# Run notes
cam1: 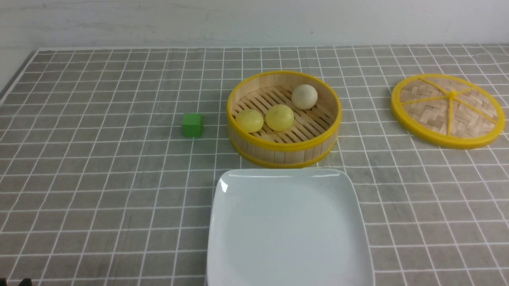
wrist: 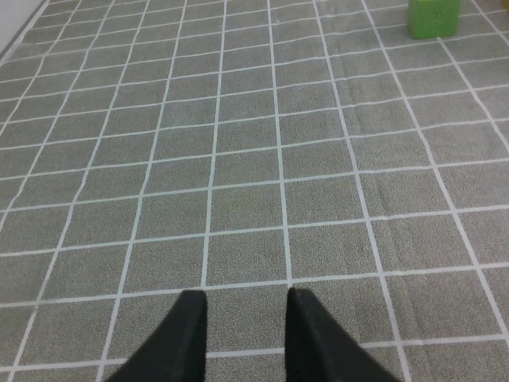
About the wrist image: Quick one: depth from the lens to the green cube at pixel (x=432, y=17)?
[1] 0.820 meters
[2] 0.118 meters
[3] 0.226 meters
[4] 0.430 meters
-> 4
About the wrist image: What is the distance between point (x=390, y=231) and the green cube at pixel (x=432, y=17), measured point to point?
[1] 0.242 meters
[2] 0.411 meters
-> 1
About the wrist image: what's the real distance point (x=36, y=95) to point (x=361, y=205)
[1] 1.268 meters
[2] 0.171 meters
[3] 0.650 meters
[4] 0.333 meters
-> 4
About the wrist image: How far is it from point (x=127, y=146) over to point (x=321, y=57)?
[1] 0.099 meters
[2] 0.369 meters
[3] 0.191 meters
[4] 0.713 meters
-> 3
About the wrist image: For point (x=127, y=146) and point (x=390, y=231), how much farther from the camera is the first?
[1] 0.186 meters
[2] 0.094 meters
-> 2
